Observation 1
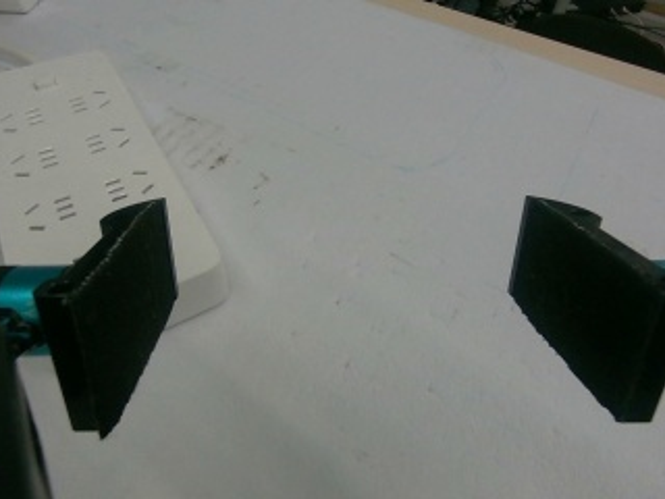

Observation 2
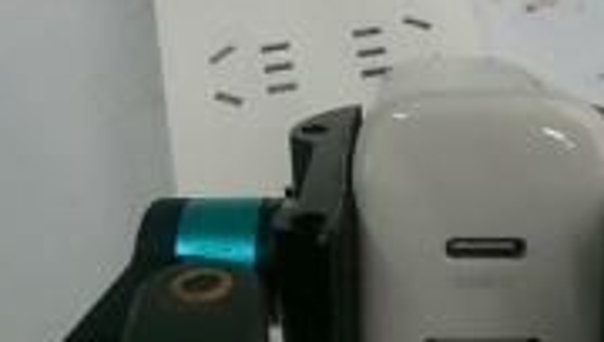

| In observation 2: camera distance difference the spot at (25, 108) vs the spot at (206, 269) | 0.156 meters |
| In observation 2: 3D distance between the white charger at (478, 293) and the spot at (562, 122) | 0.025 meters |
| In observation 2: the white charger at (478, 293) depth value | 0.093 meters |
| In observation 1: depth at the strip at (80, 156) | 0.236 meters |
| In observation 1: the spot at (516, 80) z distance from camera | 0.368 meters |
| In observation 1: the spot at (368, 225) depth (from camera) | 0.260 meters |
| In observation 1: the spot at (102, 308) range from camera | 0.076 meters |
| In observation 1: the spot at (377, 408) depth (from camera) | 0.195 meters |
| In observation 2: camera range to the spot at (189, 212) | 0.093 meters |
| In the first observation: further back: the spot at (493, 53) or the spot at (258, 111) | the spot at (493, 53) |
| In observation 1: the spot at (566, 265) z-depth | 0.093 meters |
